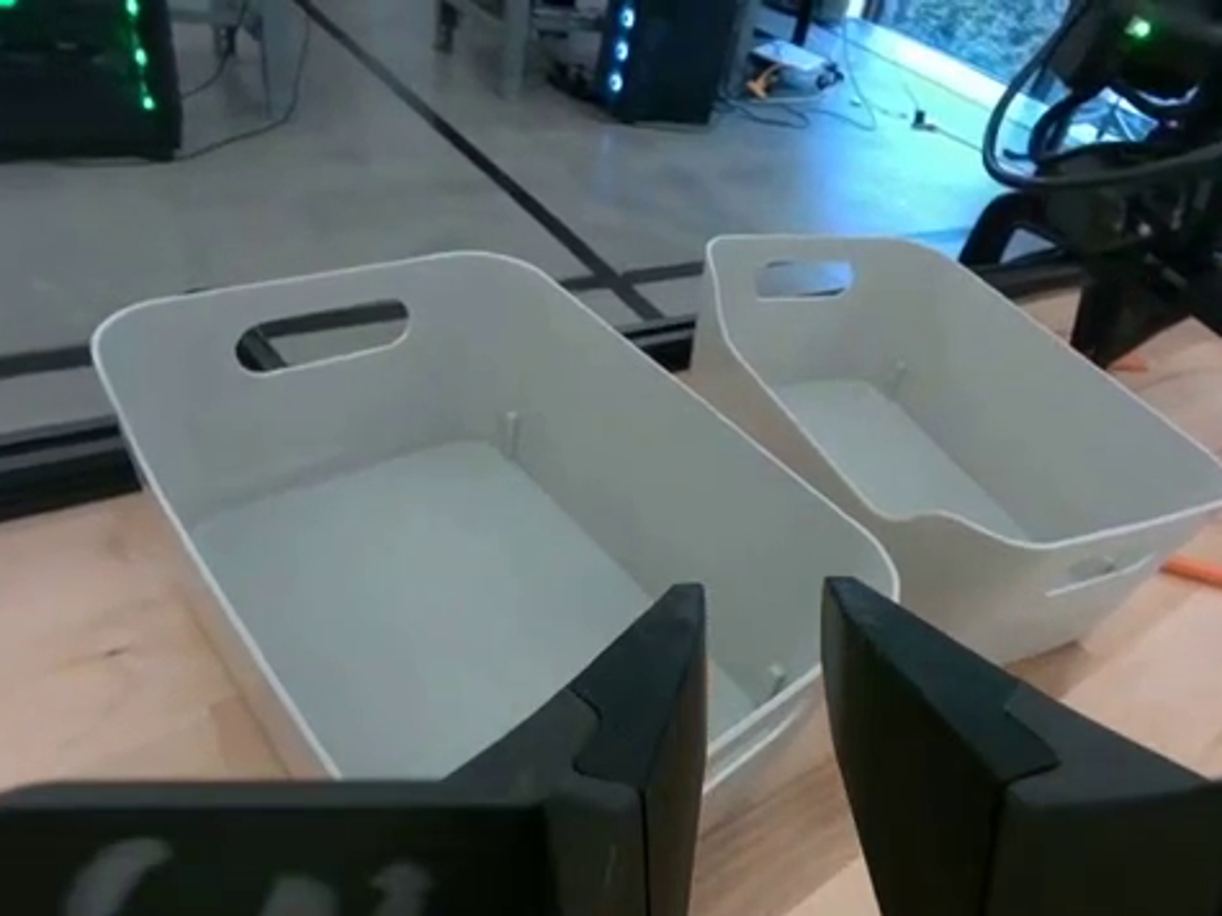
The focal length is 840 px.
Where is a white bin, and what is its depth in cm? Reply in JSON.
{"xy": [1030, 490], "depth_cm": 38.8}
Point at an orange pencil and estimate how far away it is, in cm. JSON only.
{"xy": [1215, 575], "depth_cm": 38.7}
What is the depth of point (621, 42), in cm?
303.8
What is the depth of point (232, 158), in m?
2.28
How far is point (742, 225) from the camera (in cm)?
268.7
